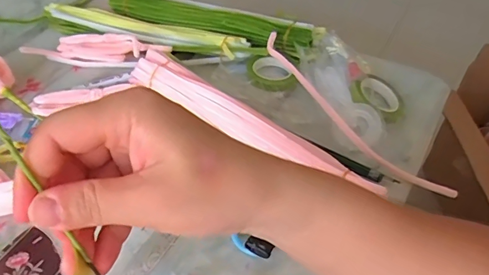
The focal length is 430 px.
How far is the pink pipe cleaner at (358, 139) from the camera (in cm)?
46.7
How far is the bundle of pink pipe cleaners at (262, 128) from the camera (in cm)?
43.2
